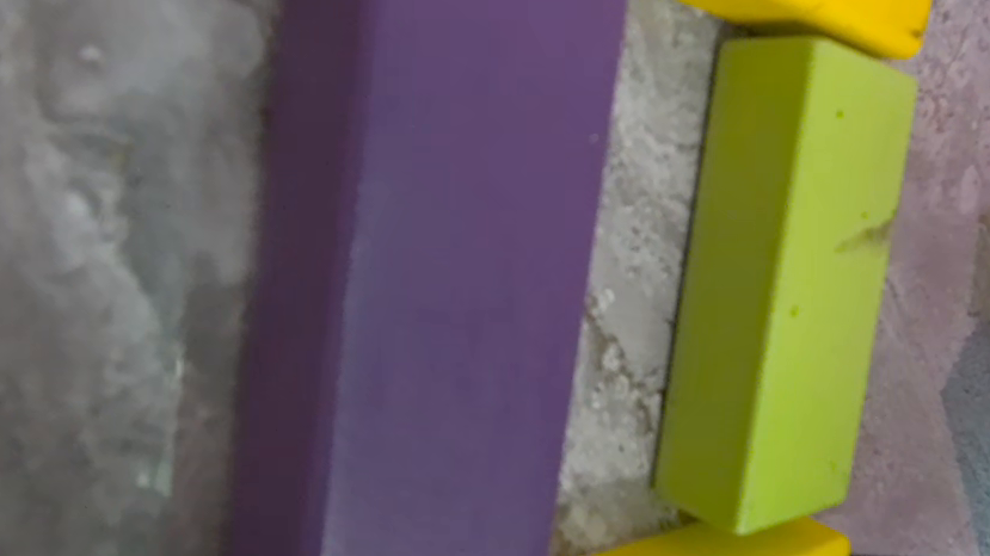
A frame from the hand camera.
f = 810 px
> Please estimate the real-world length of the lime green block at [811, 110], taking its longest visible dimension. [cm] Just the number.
5.9
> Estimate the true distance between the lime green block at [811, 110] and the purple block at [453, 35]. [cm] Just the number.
5.6
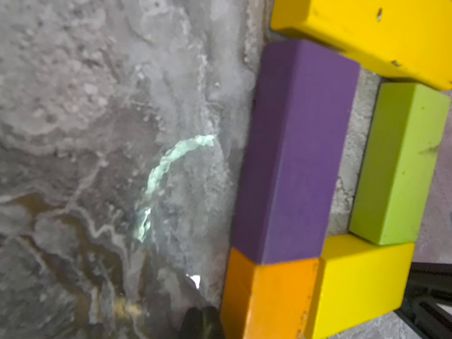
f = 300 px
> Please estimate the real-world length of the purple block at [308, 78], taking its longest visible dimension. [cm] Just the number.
6.0
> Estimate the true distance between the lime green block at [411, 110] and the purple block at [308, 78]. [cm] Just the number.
5.8
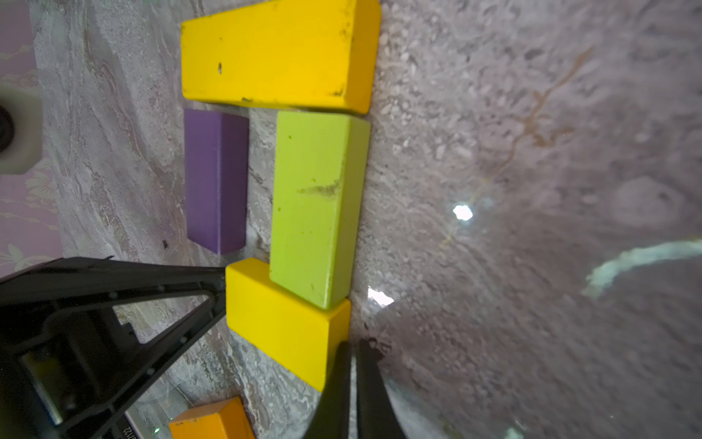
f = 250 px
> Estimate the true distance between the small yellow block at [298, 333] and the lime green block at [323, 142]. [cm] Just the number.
6.6
